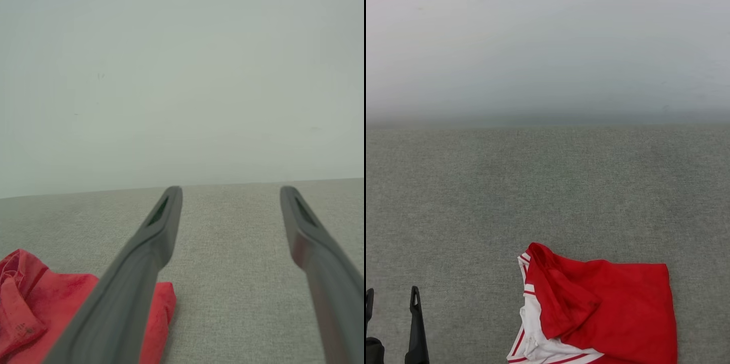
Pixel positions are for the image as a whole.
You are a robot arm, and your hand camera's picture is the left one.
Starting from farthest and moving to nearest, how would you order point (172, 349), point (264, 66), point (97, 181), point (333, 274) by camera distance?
point (97, 181)
point (264, 66)
point (172, 349)
point (333, 274)

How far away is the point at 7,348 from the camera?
0.218 m

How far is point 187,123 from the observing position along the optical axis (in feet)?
2.218

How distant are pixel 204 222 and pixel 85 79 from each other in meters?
0.552

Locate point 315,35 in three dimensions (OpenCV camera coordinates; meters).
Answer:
(0.304, -0.338, 0.511)

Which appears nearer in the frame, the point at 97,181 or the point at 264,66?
the point at 264,66

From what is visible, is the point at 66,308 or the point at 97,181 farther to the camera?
the point at 97,181

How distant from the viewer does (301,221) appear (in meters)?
0.078

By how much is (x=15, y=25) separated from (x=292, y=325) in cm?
90.2

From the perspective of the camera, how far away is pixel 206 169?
71.4 centimetres

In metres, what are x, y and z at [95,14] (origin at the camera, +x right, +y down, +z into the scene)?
(-0.209, -0.409, 0.631)

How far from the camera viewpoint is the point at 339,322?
5.2cm

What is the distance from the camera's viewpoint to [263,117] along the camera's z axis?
0.614 m

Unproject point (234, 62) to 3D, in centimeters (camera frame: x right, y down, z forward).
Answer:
(12.7, -29.3, 58.3)

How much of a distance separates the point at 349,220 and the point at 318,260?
1.075 ft

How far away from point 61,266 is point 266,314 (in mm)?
271

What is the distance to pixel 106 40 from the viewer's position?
25.54 inches

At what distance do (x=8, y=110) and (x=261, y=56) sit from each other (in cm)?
75.2

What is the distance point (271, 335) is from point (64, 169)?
31.57 inches

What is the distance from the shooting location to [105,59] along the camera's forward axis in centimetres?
66.9

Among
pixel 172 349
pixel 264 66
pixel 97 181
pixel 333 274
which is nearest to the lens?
pixel 333 274

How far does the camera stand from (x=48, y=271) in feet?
0.985
